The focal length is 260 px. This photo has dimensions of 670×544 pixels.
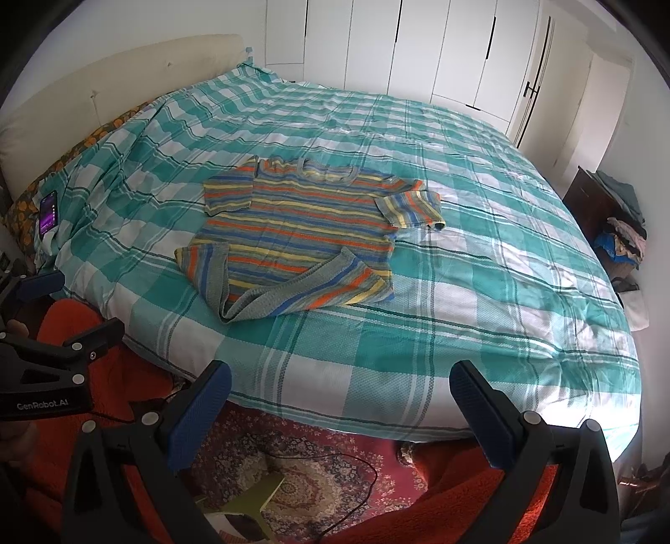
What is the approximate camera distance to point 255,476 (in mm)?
693

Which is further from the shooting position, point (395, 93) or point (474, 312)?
point (395, 93)

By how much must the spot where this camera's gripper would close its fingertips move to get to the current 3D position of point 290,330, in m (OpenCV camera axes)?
(-0.080, 0.032, 0.285)

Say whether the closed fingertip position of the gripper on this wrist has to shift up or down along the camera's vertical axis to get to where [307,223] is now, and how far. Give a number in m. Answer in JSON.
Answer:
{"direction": "up", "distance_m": 0.190}

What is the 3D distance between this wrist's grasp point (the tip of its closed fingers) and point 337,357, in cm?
26.6

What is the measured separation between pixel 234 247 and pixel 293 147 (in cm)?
53.8

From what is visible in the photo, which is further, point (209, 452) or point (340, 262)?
point (209, 452)

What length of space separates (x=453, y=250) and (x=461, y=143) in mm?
802

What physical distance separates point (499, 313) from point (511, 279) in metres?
0.12

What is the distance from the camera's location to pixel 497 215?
2.127 ft

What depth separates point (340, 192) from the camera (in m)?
0.68

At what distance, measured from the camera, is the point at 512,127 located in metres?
1.78

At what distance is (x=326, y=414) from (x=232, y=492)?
2.221 feet

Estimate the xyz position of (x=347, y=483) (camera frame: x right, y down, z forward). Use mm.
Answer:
(31, 665, 700)

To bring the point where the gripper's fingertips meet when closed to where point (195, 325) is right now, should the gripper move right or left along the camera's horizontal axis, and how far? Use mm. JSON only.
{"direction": "left", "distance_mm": 252}

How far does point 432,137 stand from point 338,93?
89.1 cm

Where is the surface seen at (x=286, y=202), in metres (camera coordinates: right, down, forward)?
(-0.135, -0.224, 0.635)

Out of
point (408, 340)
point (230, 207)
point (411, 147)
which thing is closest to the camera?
point (408, 340)

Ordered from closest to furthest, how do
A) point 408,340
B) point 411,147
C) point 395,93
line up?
point 408,340, point 411,147, point 395,93

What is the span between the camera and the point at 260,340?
39.8 cm

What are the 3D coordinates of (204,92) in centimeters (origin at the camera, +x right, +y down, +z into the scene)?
(-68.7, -100.9, 90.0)

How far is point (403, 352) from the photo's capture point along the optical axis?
0.40 metres

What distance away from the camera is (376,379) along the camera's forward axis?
0.36 m

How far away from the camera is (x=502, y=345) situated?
1.328ft

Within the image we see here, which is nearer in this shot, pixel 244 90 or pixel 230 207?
pixel 230 207

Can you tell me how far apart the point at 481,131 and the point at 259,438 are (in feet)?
6.29

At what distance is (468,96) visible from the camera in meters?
1.69
